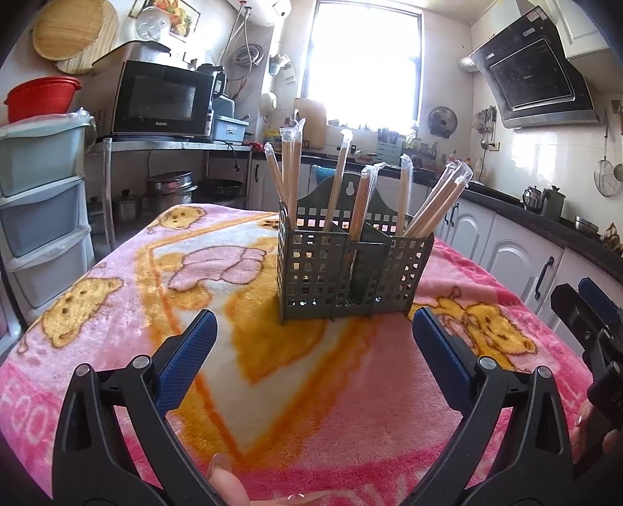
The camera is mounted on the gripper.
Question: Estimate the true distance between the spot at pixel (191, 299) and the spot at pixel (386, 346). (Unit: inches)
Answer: 9.2 in.

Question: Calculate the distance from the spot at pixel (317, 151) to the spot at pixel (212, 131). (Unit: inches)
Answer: 43.2 in.

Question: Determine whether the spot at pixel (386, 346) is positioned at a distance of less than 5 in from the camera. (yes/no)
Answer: No.

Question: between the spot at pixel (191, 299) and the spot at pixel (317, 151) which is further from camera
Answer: The spot at pixel (317, 151).

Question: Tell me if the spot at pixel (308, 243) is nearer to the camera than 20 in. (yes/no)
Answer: Yes.

